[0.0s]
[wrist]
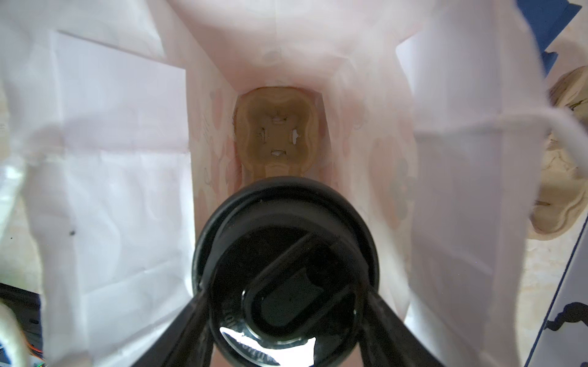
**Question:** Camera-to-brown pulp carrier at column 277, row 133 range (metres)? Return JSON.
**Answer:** {"value_m": 0.301}

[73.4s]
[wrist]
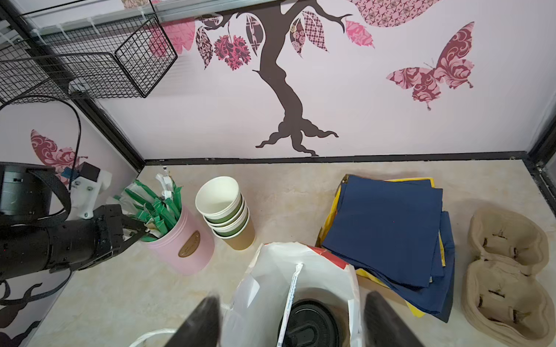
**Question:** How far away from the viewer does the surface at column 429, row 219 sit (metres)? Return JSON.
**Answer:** {"value_m": 0.475}

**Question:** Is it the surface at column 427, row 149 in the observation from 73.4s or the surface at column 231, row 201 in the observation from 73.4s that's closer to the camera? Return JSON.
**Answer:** {"value": "surface at column 231, row 201 in the observation from 73.4s"}

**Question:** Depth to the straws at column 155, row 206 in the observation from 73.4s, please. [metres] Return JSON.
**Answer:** {"value_m": 0.469}

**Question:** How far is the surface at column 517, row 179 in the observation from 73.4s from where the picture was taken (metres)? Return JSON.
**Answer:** {"value_m": 0.538}

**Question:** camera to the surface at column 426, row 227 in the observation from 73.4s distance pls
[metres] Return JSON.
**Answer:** {"value_m": 0.468}

